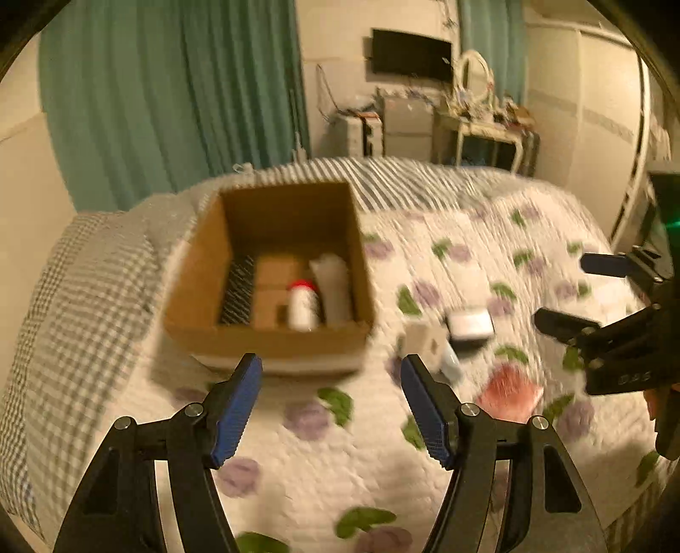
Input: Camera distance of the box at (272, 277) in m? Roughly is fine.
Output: around 0.36 metres
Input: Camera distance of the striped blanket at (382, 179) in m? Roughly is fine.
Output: around 0.52 metres
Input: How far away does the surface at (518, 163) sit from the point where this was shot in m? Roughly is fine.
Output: around 1.76 metres
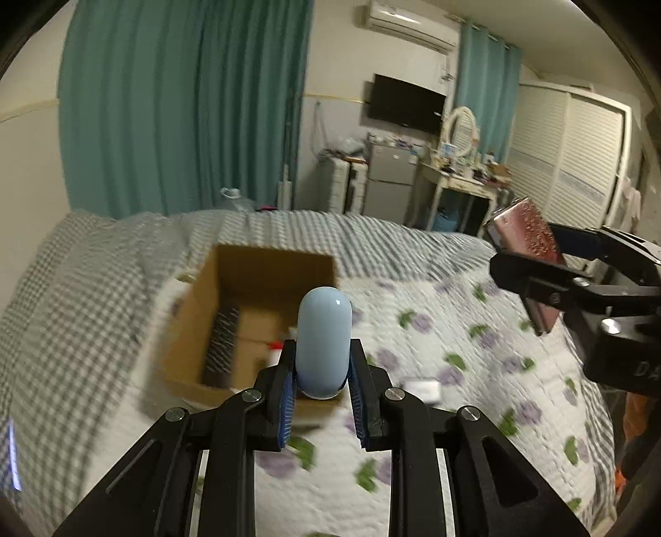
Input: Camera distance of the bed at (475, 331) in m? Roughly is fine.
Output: around 0.42 metres
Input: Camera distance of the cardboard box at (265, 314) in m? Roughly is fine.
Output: around 0.41 metres
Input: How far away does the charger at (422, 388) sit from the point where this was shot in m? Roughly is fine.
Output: around 0.33 metres
